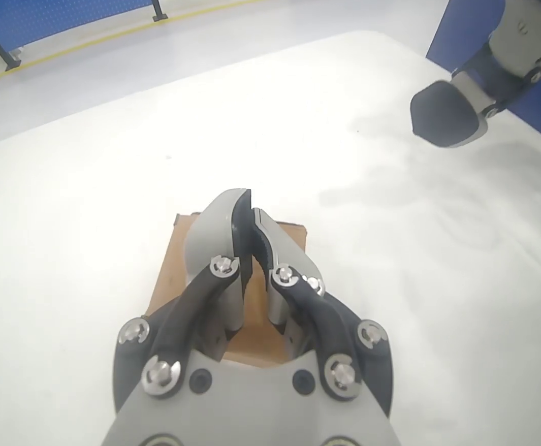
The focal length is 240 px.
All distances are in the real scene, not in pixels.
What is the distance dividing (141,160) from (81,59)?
2.58 meters

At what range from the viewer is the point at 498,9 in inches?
13.85

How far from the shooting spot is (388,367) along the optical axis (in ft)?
0.23

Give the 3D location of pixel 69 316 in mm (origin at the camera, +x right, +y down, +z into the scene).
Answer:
(-187, 88, 210)

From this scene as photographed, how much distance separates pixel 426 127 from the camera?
0.668 feet

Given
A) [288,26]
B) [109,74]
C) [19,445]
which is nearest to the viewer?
[19,445]

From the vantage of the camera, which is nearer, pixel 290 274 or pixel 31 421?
pixel 290 274

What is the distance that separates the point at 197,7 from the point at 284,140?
2914 mm

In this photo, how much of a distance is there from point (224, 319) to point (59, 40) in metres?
3.28

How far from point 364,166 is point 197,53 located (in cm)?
212.4

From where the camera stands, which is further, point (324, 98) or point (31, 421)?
point (324, 98)

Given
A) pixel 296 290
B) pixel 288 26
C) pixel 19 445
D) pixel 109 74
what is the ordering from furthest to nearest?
pixel 288 26 > pixel 109 74 > pixel 19 445 > pixel 296 290

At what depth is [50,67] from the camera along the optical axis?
1.88 metres

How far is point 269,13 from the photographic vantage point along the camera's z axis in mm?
2139

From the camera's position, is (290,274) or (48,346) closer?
(290,274)

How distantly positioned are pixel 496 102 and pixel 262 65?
36.1 cm

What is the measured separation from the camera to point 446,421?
172 millimetres

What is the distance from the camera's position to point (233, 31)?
1988 millimetres

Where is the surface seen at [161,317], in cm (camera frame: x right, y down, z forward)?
(-3.5, 3.0, 7.5)

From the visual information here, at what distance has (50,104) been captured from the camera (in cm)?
158.5

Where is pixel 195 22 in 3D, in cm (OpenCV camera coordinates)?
(-70.5, -189.3, 211.5)

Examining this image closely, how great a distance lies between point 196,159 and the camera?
0.31 m
